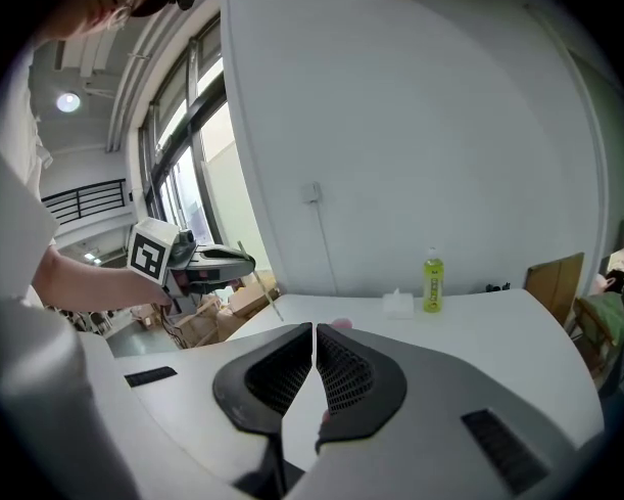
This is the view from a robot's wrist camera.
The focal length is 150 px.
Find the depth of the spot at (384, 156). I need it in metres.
0.512 m
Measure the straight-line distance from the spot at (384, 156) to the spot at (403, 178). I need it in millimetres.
113 mm
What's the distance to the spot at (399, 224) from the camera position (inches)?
22.4 in
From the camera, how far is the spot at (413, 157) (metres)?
0.470 m
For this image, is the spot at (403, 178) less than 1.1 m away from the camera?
yes
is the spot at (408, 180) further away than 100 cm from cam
no
